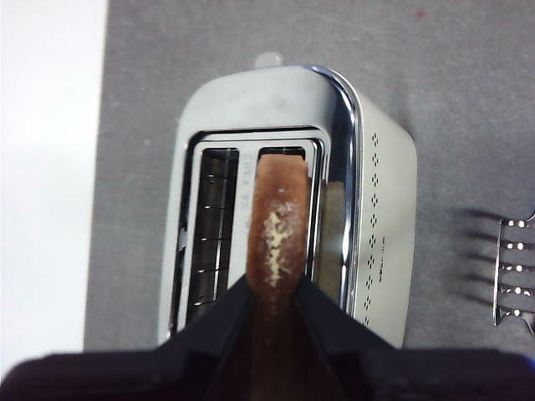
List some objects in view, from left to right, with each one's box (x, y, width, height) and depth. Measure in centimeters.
1. cream toaster: [158, 65, 258, 282], 23.2 cm
2. metal rack: [493, 211, 42, 127], 33.4 cm

